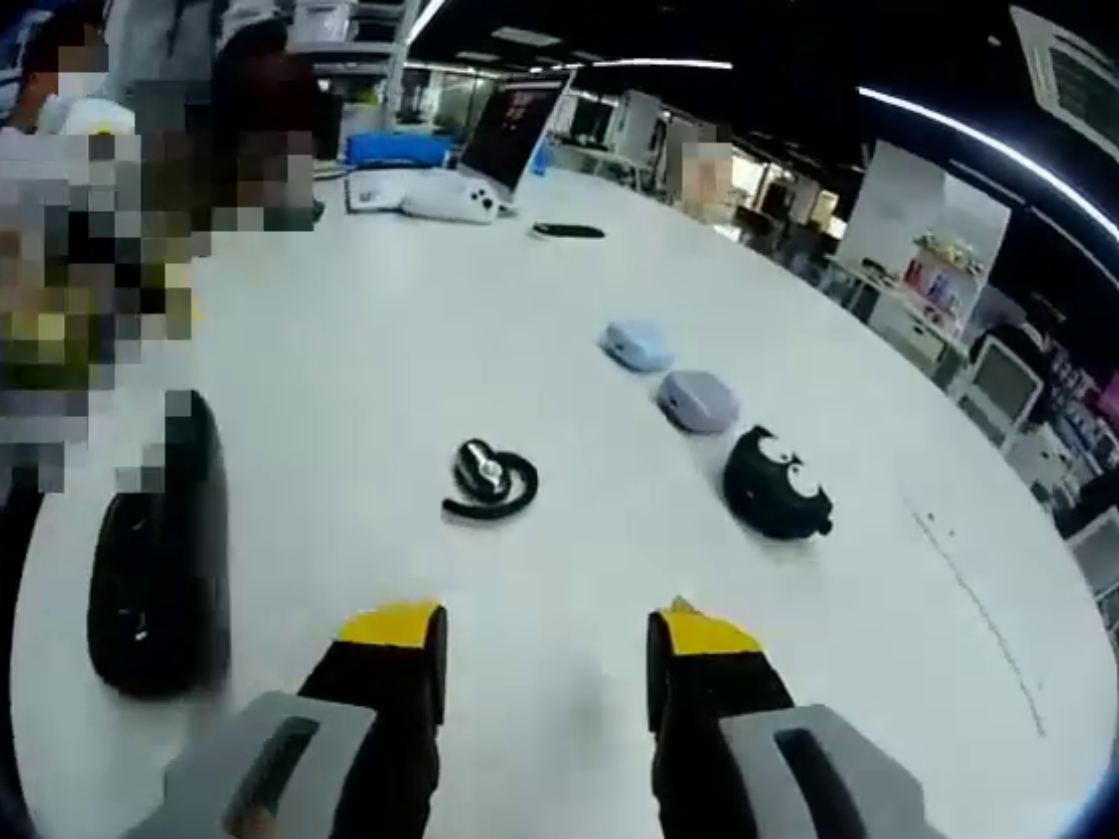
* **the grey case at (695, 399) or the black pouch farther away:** The grey case
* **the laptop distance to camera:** 58.1 centimeters
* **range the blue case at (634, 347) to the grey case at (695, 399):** 6.5 centimeters
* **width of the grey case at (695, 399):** 5.5 centimeters
